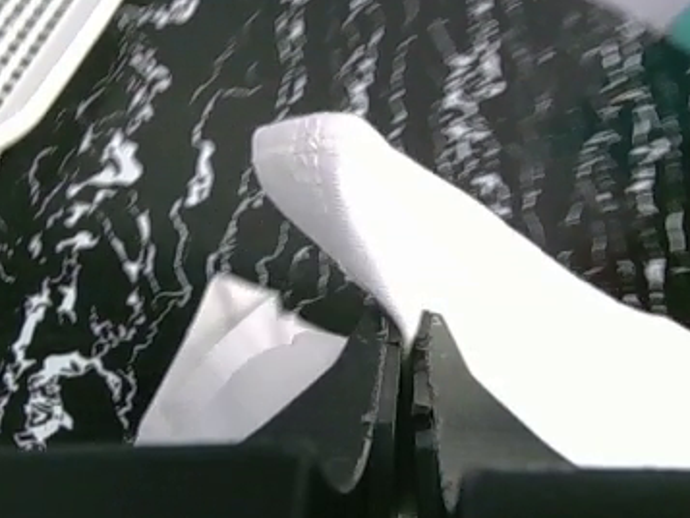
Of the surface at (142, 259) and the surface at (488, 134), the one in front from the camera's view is the surface at (142, 259).
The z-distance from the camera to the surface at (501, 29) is 74.0 cm.
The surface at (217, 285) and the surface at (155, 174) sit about 8.6 cm from each other.
